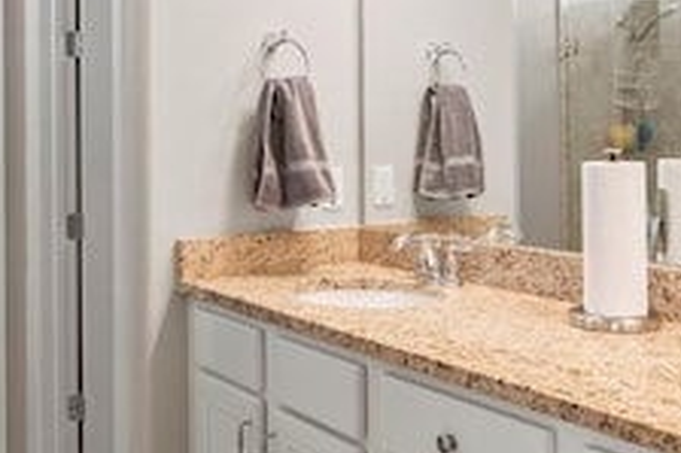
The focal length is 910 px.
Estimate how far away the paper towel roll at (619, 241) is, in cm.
173.9
